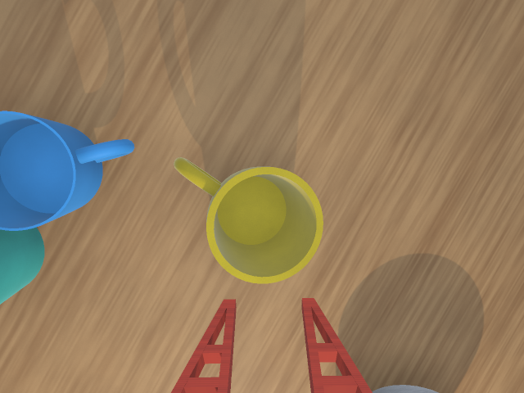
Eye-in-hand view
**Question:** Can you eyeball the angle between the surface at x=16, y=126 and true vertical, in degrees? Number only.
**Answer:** 2

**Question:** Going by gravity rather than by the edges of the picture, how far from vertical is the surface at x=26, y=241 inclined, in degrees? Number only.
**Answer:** 0

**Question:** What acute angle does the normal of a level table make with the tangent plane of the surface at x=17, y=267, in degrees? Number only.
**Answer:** 0

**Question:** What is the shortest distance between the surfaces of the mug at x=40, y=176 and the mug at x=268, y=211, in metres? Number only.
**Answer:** 0.030

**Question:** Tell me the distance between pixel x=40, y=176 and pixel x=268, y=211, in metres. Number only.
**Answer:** 0.182

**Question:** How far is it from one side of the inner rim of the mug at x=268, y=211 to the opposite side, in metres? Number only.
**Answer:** 0.071

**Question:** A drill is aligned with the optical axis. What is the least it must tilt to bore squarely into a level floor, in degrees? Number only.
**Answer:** 12

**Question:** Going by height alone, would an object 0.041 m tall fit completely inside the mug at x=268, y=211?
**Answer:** yes

